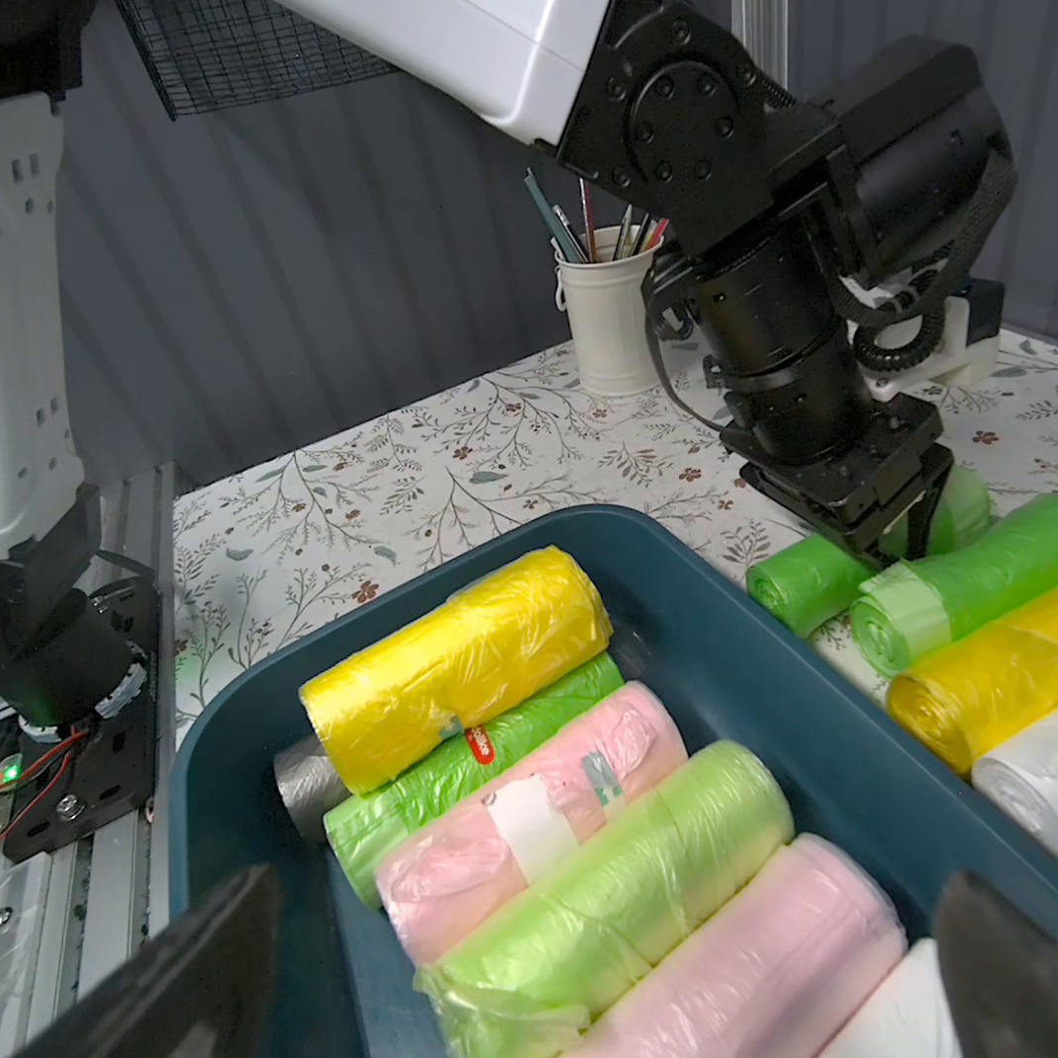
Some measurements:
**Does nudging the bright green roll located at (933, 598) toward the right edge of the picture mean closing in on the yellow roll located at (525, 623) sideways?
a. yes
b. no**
b

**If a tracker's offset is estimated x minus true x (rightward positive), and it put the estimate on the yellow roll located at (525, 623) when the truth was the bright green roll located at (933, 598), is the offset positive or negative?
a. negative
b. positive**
a

